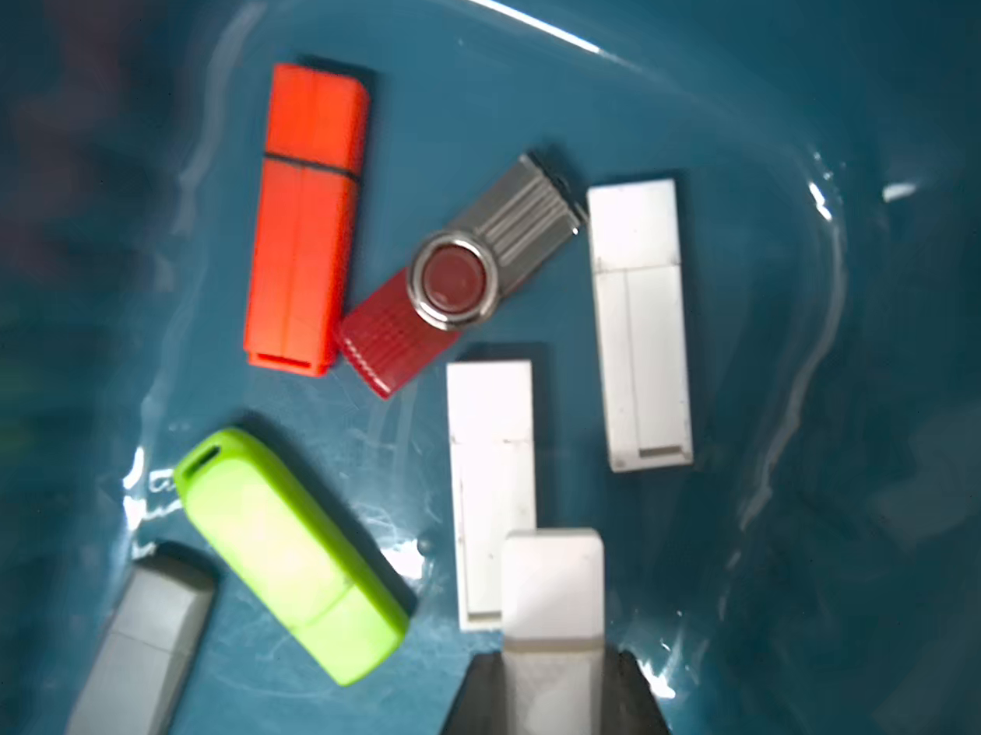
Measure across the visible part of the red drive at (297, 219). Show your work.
Actual size ~ 1.8 cm
Edge pixels: (258, 215), (351, 226)
Size in the image = sqrt((351 - 258)**2 + (226 - 215)**2) = 94 px
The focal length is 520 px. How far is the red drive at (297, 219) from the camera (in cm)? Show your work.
Depth = focal length * actual size / size in the image = 520 * 1.8 / 94 = 10.0 cm
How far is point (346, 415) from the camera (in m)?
0.115
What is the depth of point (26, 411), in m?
0.093
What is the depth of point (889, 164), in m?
0.098
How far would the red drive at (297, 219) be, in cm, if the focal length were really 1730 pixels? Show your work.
Depth = focal length * actual size / size in the image = 1730 * 1.8 / 94 = 33.1 cm
